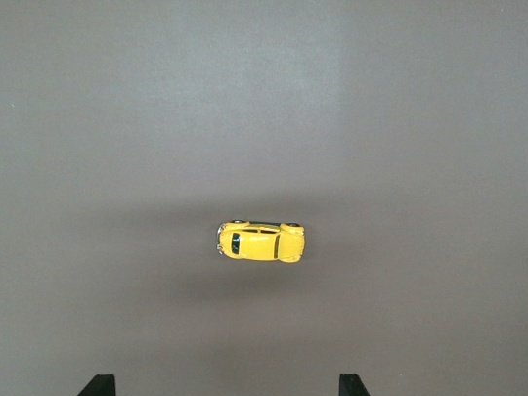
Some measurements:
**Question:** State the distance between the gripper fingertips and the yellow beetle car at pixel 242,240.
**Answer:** 0.296 m

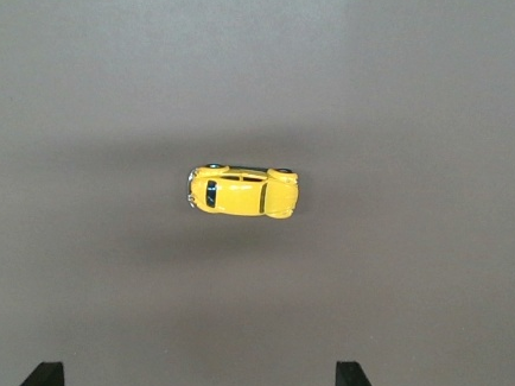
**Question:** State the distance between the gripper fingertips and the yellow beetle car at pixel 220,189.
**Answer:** 0.280 m

